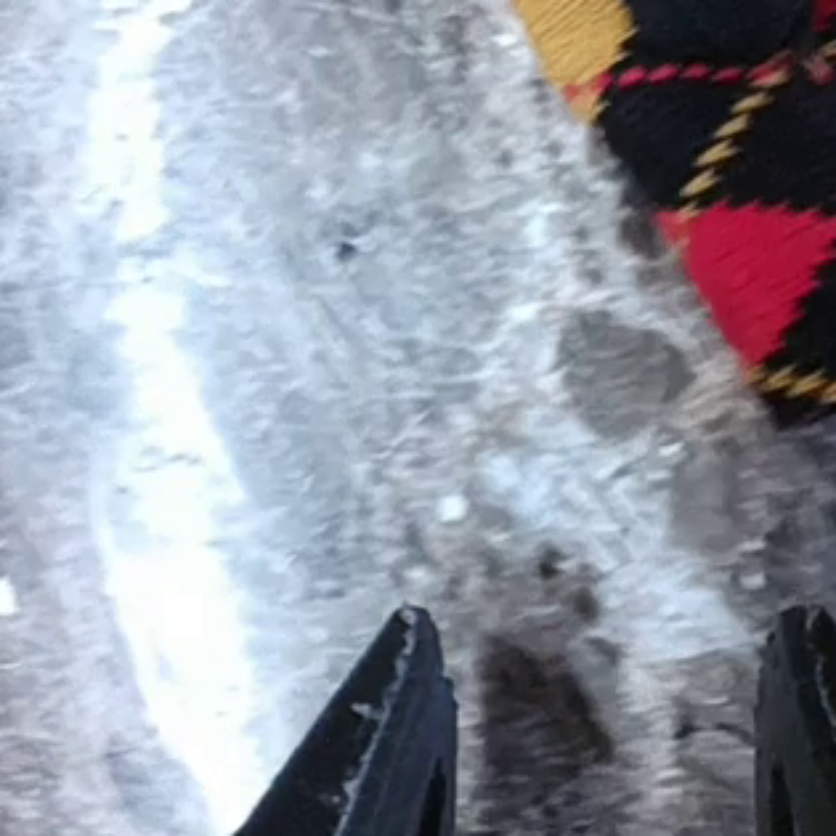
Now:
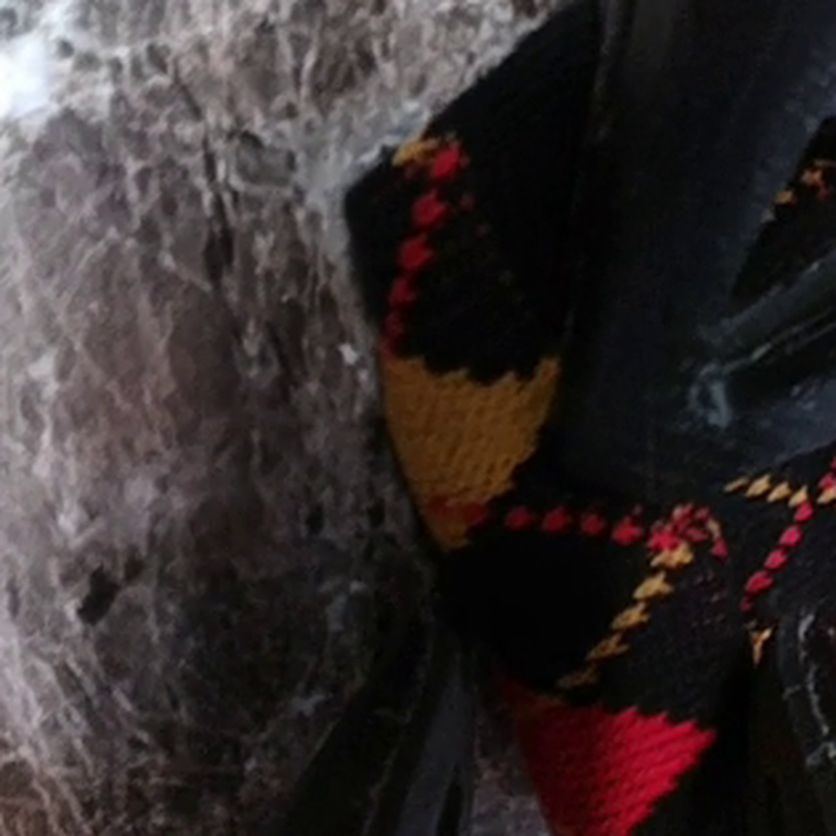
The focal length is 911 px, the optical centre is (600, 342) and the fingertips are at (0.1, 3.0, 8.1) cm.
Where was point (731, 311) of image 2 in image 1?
out of view
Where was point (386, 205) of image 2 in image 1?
out of view
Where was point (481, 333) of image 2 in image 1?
out of view
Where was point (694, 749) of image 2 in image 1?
[827, 238]
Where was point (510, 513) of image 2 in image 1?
[624, 74]
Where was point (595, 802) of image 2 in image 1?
[738, 306]
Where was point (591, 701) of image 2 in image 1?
[715, 202]
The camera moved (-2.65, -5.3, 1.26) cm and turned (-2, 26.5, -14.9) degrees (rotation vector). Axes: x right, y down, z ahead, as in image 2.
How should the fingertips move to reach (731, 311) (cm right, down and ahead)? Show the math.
Match in image 1: out of view, so can't triangulate
Estimated depth: about 7.6 cm
Right of the camera = (x - centre x) * depth / focal length = (731 - 600) * 7.6 / 911 = 1.1 cm
Down from the camera = (y - centre y) * depth / focal length = (311 - 342) * 7.6 / 911 = -0.3 cm
From the fingertips = (right, down, depth) - fingertips = (1.1, -0.3, 7.6) - (0.1, 3.0, 8.1) = (1.0, -3.3, -0.5) cm
Between the fingers? no
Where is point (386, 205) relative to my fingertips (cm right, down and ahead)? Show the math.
Match in image 1: out of view, so can't triangulate
Estimated depth: about 6.6 cm
Right of the camera = (x - centre x) * depth / focal length = (386 - 600) * 6.6 / 911 = -1.6 cm
Down from the camera = (y - centre y) * depth / focal length = (205 - 342) * 6.6 / 911 = -1.0 cm
From the fingertips = (right, down, depth) - fingertips = (-1.6, -1.0, 6.6) - (0.1, 3.0, 8.1) = (-1.7, -4.0, -1.5) cm
Between the fingers? no
